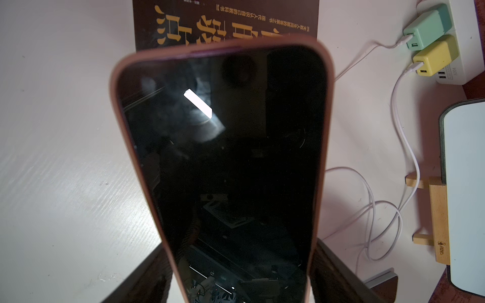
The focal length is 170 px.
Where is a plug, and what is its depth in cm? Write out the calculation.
Position in the image: (432, 24)
Edge pixels: (419, 15), (436, 39)
Span in pixels = sqrt((436 - 419)**2 + (39 - 15)**2) = 29 px
Physical span ~ 4.6 cm
Depth = focal length * physical span / span in pixels = 170 * 4.6 / 29 = 27.0 cm
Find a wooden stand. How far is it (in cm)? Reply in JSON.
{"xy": [438, 240], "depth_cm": 34.7}
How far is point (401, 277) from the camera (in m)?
0.42
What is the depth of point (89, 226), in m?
0.18
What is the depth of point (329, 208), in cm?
29.6
